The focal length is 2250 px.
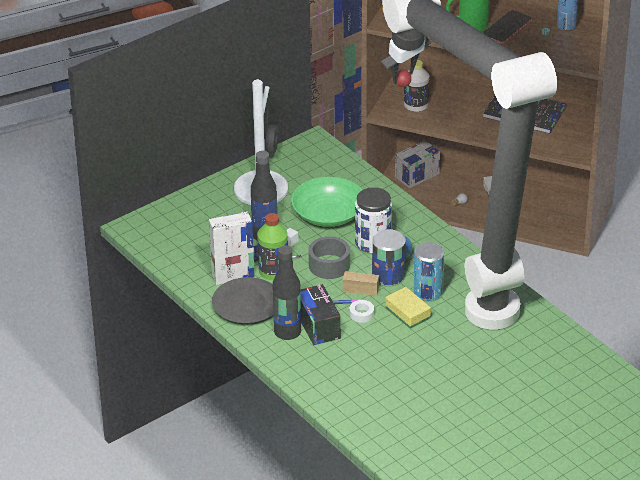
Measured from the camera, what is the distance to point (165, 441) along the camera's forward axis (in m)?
5.726

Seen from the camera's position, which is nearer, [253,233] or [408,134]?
[253,233]

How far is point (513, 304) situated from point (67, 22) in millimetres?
2175

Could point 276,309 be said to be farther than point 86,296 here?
No

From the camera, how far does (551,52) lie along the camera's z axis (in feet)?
19.605

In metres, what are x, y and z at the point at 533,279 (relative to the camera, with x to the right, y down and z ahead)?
(0.590, 0.109, 6.203)

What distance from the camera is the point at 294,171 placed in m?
5.387

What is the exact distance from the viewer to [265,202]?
510.7 centimetres

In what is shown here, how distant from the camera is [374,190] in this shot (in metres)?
5.107

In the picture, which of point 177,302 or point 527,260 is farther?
point 527,260

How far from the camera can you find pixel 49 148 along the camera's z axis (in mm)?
6693

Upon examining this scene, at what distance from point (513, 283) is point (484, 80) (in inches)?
62.20

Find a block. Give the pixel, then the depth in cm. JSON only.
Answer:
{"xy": [360, 283], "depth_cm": 501.6}

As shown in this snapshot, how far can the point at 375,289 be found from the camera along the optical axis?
16.466 feet

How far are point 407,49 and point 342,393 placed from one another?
0.789 metres

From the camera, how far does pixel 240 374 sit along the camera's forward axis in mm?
5912

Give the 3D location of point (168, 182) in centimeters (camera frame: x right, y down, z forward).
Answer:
(-36.2, -13.7, 536.6)

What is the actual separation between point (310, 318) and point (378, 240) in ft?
0.866
